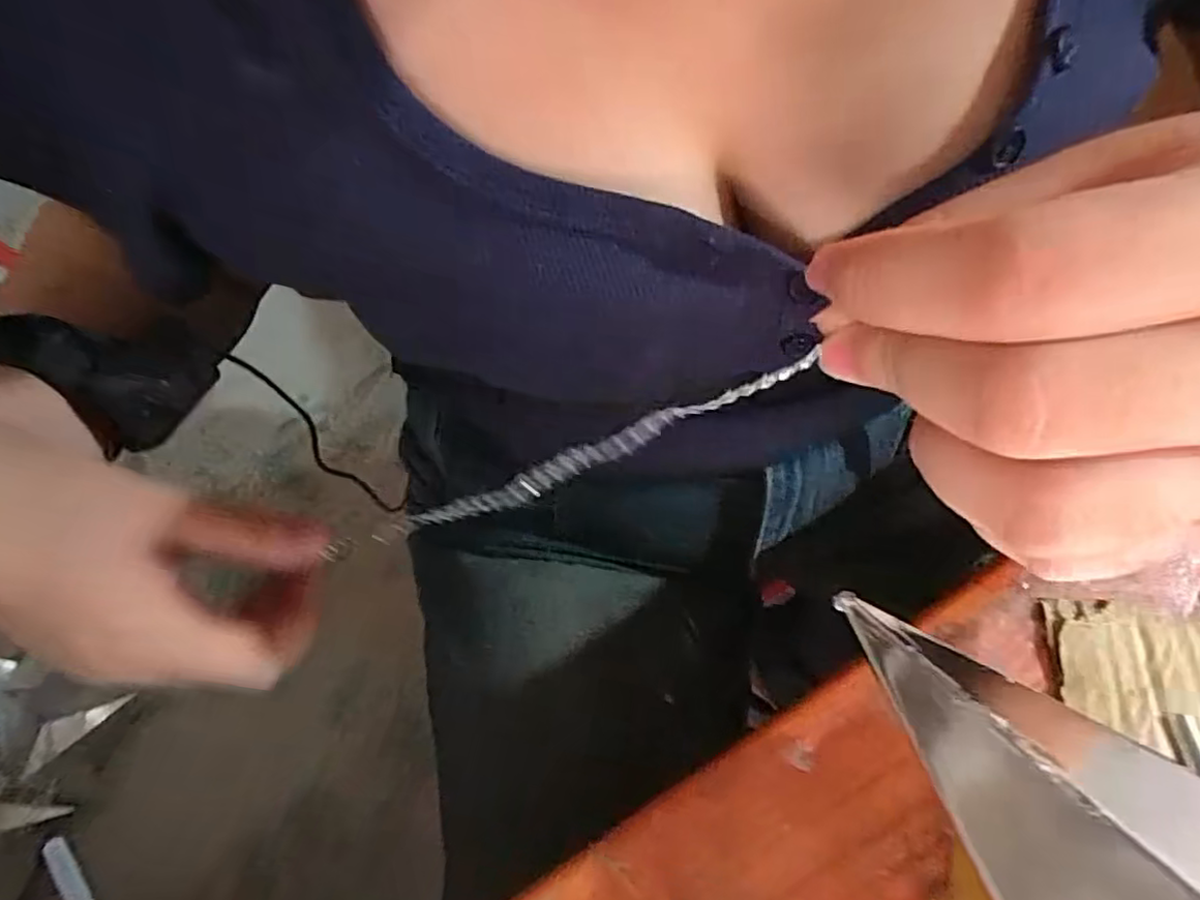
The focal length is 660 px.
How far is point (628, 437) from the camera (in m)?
0.21
